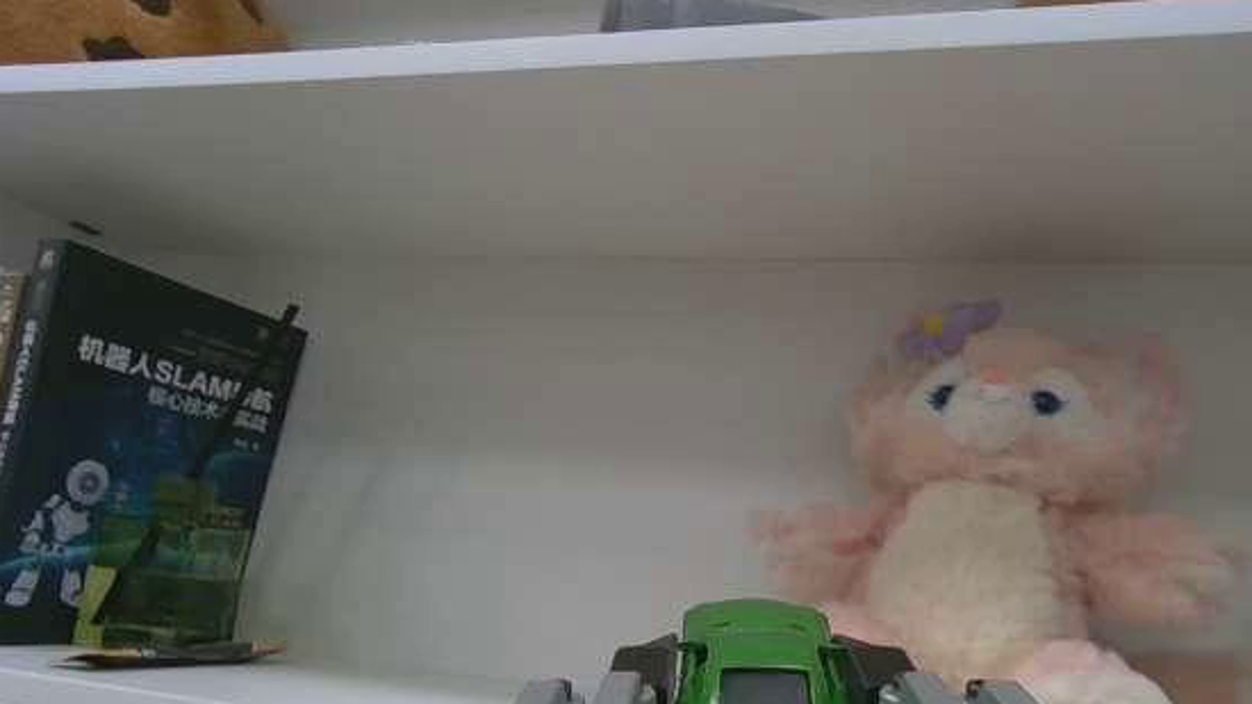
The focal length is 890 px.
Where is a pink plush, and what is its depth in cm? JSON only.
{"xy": [1005, 445], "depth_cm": 47.9}
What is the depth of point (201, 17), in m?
0.66
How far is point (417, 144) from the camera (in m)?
0.53
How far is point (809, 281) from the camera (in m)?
0.64
